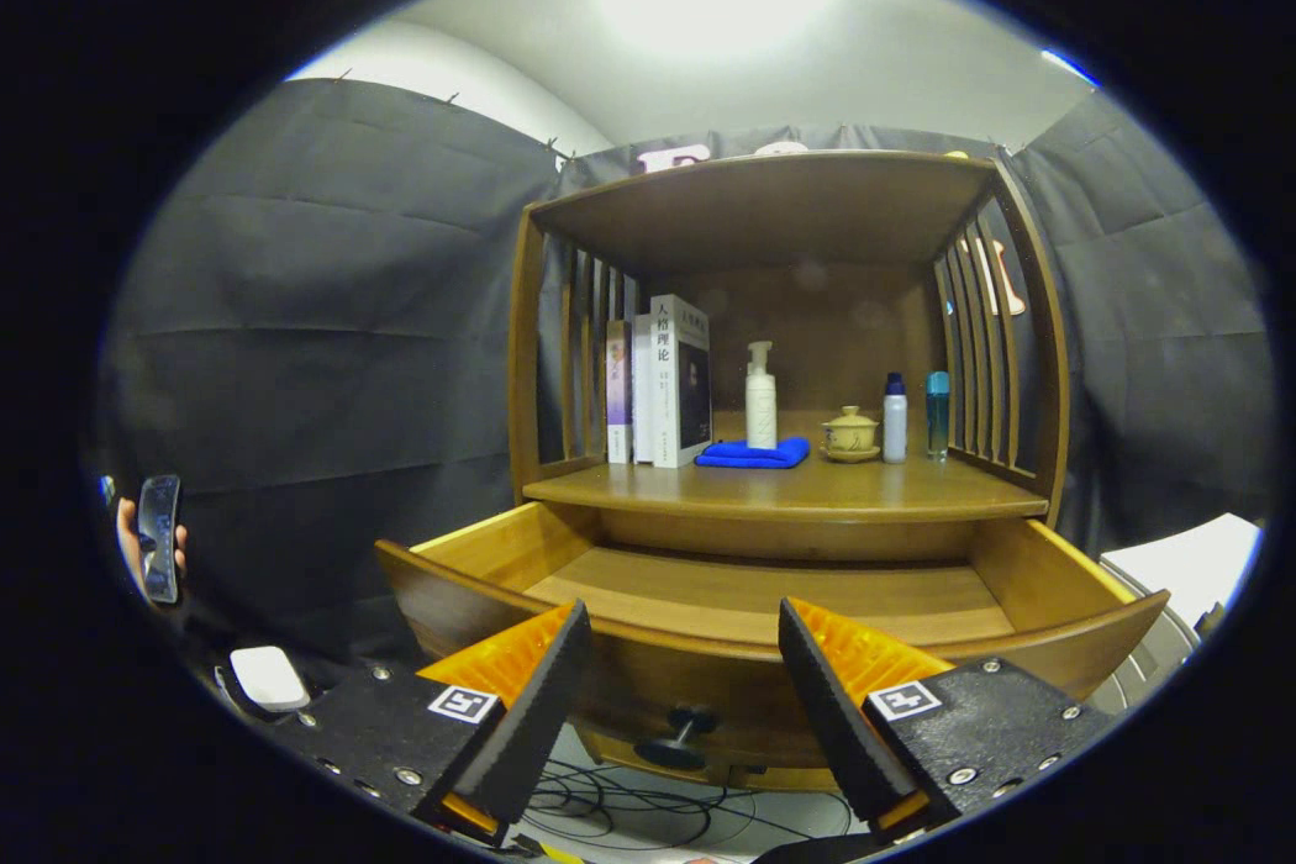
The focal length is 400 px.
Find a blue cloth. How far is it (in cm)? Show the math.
Pixel: (722, 454)
Edge pixels: (696, 458), (807, 451)
Size in the image = sqrt((807 - 696)**2 + (458 - 451)**2) = 111 px
True size ~ 15.2 cm
Distance from the camera = focal length * true size / size in the image = 400 * 15.2 / 111 = 54.8 cm
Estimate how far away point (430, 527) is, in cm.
83.8
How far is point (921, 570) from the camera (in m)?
0.362
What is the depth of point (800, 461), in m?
0.530
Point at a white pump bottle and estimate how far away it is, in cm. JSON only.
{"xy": [760, 380], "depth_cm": 56.1}
